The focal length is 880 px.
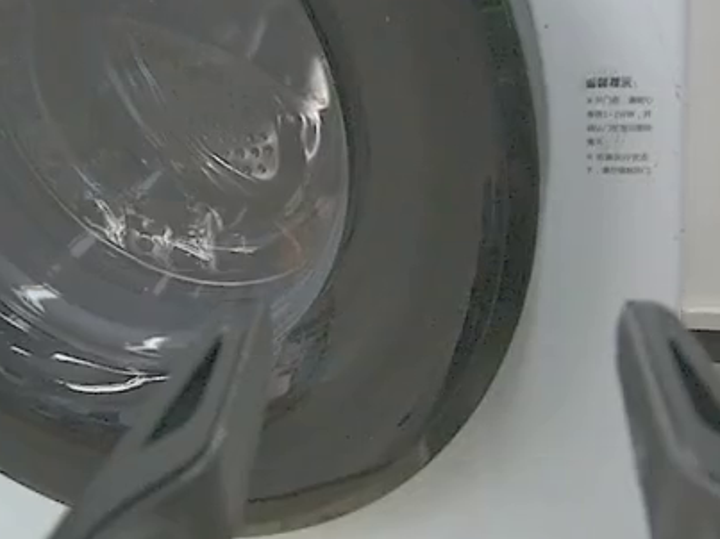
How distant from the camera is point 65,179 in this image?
21.75 inches

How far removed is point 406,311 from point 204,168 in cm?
16.3

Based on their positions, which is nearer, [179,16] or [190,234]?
[179,16]

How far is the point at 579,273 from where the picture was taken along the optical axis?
1.401 feet

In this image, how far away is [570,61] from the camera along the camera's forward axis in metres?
0.384

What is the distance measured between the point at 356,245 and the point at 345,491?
14.5cm

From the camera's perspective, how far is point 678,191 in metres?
0.394

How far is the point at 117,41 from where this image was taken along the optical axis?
1.624 feet

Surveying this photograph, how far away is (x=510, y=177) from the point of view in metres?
0.368

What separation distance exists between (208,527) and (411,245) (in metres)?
0.326

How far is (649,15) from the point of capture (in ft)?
1.197

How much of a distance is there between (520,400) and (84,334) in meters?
0.284

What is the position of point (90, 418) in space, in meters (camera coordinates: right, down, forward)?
(-0.163, 0.091, 0.544)

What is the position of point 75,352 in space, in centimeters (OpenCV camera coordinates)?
(-17.9, 5.2, 56.6)

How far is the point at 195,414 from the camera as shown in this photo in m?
0.095

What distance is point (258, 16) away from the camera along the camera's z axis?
0.451m

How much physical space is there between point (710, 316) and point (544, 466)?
58.8 cm

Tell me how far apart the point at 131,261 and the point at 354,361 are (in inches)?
7.31

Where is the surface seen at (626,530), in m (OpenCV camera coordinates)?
(0.152, 0.150, 0.491)
